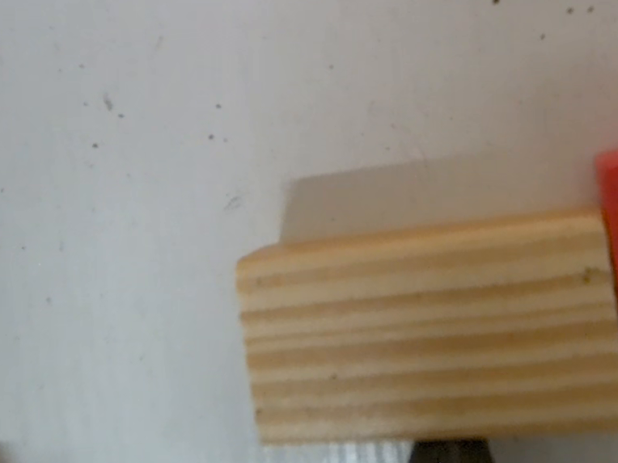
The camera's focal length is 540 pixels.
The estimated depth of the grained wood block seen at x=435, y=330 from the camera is 8.8 centimeters.
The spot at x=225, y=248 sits 11.8 centimeters from the camera.
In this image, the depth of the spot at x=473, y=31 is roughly 9.1 centimeters.
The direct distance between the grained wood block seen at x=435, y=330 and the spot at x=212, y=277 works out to 5.1 centimeters.
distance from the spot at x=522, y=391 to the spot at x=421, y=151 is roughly 4.2 centimeters
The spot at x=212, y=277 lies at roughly 12.0 centimeters from the camera.
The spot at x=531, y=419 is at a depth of 8.4 centimeters.
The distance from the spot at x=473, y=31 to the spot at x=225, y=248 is 6.4 centimeters.
